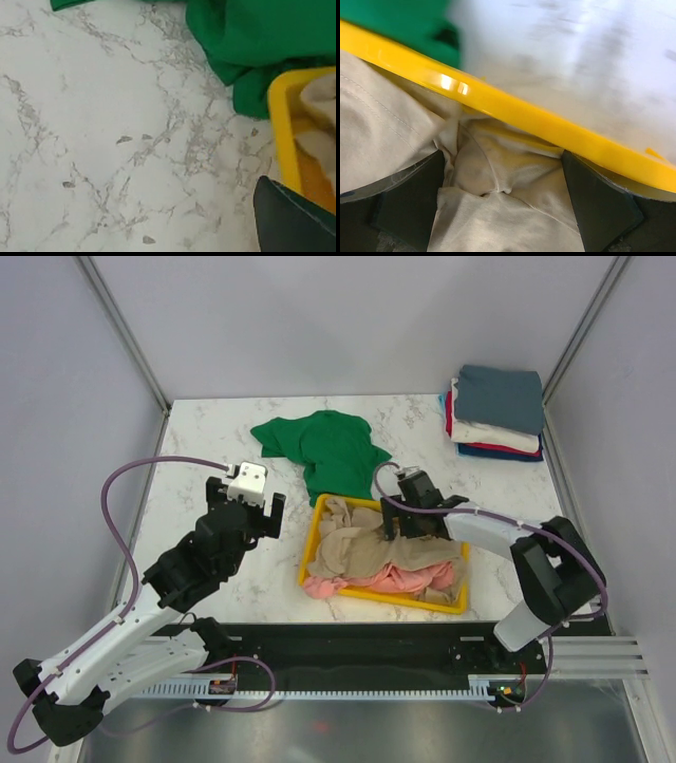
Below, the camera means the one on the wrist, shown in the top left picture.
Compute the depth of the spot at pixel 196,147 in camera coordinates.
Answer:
16.7 inches
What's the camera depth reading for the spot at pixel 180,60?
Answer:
18.1 inches
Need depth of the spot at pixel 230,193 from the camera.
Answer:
15.9 inches
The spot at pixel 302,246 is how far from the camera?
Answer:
4.5 inches
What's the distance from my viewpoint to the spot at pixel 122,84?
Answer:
17.9 inches
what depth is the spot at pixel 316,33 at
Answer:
15.6 inches
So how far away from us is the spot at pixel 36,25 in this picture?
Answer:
19.4 inches
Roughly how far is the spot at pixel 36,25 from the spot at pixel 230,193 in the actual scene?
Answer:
10.2 inches
